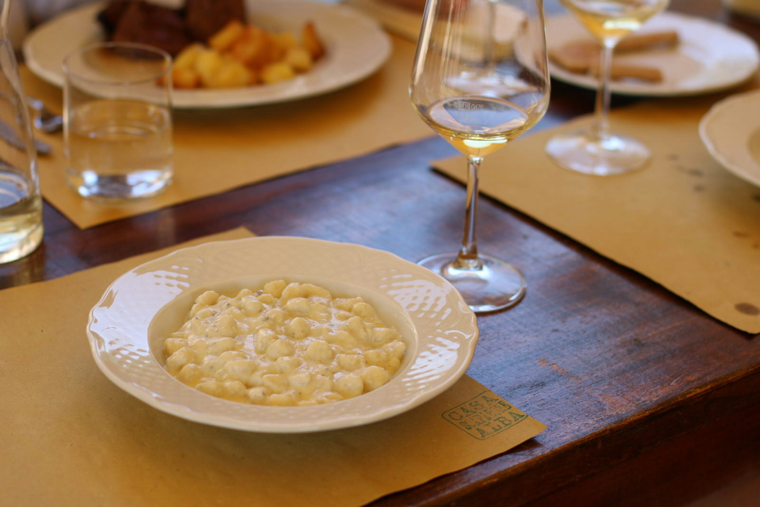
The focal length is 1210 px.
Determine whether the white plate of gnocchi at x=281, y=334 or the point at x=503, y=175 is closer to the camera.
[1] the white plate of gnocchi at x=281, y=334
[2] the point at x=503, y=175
[1] the white plate of gnocchi at x=281, y=334

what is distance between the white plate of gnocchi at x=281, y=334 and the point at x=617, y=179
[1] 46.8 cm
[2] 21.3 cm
[1] 46.8 cm

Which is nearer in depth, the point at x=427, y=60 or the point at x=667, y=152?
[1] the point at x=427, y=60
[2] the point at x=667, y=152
[1] the point at x=427, y=60

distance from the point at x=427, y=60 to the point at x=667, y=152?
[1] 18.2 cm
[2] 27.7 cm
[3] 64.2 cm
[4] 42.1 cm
[4] 42.1 cm

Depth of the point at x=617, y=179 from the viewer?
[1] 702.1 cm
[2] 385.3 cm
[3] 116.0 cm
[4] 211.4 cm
[3] 116.0 cm

